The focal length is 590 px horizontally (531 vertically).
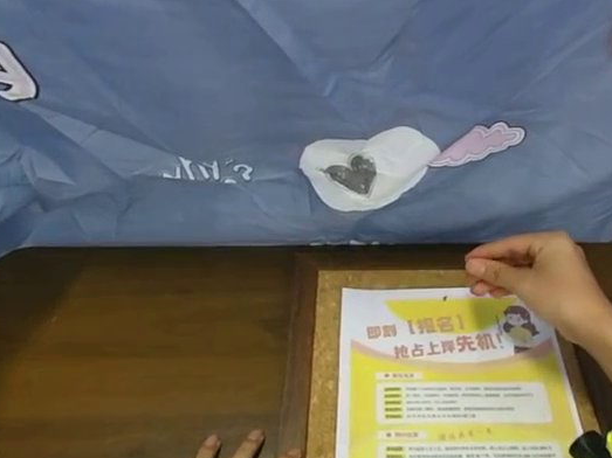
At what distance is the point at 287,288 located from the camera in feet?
2.105

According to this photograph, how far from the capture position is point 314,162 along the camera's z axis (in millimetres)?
502

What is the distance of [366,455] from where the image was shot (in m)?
0.496

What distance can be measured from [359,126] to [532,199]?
0.234 metres

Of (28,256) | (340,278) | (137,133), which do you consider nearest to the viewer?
(137,133)

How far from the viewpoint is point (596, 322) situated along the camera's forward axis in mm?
403

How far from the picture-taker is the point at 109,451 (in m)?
0.535

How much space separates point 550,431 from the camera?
0.498 meters

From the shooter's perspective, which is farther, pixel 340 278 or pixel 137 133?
pixel 340 278

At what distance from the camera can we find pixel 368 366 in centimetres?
55.2

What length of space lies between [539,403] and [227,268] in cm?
35.0

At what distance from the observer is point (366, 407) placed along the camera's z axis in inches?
20.61

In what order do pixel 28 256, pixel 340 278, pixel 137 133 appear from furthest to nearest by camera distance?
pixel 28 256
pixel 340 278
pixel 137 133

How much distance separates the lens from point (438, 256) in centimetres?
64.8

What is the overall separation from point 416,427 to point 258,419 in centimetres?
14.3

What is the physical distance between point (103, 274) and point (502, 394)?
43.8 centimetres

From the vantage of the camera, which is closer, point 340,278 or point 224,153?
point 224,153

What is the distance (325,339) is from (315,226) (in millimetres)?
124

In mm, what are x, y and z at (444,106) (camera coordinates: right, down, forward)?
(108, -106, 445)

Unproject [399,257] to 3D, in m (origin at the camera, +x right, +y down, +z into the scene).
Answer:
(0.104, 0.035, 0.649)

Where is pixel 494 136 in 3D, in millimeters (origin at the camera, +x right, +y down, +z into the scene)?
(169, -92, 509)

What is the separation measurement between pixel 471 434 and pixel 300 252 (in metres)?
0.271
